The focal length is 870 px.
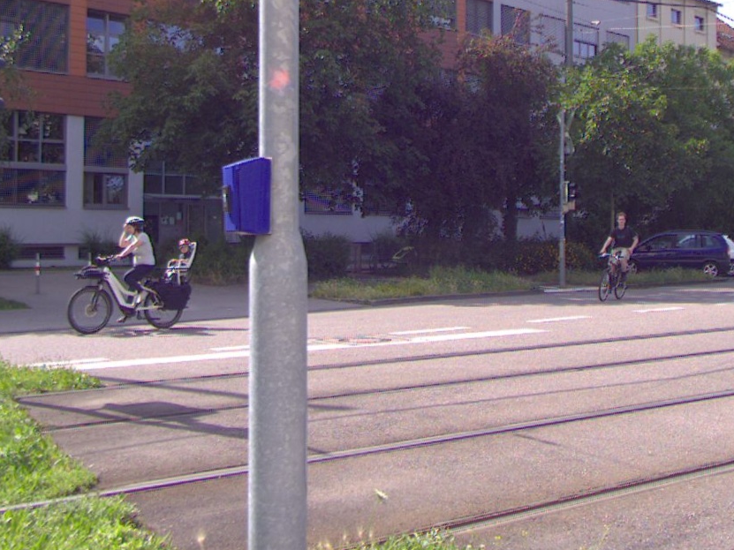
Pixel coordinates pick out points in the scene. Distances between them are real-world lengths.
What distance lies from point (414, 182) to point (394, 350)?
19989 mm

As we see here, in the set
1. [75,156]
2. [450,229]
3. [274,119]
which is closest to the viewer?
[274,119]

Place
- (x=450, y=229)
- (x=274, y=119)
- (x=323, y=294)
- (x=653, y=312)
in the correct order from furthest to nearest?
(x=450, y=229), (x=323, y=294), (x=653, y=312), (x=274, y=119)

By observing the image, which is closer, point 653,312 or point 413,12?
point 653,312

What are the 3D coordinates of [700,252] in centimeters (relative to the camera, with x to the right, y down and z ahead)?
(1171, -79, 3044)

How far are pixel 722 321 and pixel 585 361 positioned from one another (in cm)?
508

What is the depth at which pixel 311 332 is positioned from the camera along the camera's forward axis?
11.9 metres

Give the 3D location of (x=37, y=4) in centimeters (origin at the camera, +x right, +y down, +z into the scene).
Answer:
(-1292, -1017, 3349)

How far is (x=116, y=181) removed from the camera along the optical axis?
120ft

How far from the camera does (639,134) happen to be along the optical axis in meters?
27.1

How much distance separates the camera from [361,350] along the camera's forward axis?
32.2 ft

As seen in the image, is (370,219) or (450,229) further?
(370,219)

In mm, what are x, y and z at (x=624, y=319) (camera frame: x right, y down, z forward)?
(3851, 629, 13075)

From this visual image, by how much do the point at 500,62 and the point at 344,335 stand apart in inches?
764

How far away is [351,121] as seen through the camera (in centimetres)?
2586

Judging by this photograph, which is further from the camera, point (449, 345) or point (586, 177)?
point (586, 177)

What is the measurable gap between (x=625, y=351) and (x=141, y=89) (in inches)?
673

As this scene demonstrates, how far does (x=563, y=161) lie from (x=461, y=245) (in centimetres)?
510

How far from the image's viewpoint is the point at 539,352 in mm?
9520

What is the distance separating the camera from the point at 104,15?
116 ft

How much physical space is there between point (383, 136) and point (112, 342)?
16124mm

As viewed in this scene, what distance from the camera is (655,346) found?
33.4 feet

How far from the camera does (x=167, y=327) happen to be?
13.0 metres
